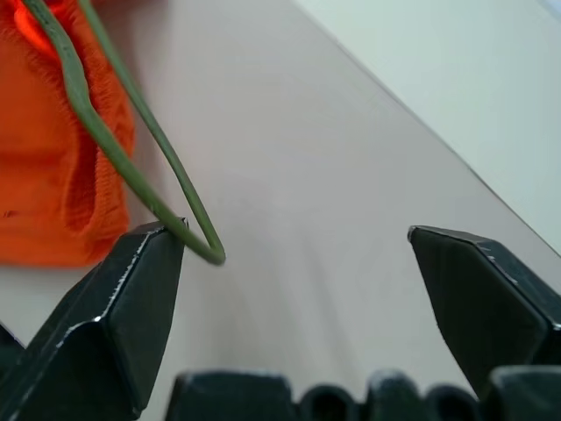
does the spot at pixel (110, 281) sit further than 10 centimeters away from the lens Nope
